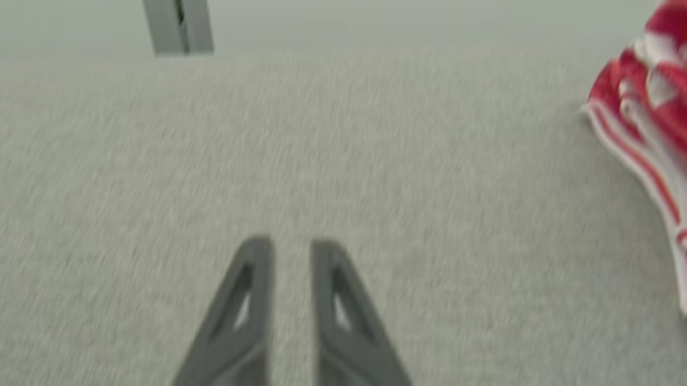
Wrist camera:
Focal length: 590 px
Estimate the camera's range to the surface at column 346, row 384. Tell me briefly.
7.4 cm.
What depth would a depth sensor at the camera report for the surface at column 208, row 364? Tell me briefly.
Roughly 7.3 cm from the viewpoint.
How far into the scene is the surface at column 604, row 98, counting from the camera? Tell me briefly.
That's 31.8 cm.
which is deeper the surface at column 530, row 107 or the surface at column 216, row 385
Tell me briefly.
the surface at column 530, row 107
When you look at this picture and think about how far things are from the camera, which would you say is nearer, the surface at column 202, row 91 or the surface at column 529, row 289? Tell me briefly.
The surface at column 529, row 289 is in front.
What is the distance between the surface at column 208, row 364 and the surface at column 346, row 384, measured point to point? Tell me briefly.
Straight line: 1.7 cm.
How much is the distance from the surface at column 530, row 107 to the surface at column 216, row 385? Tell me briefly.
Best guess: 29.8 cm.
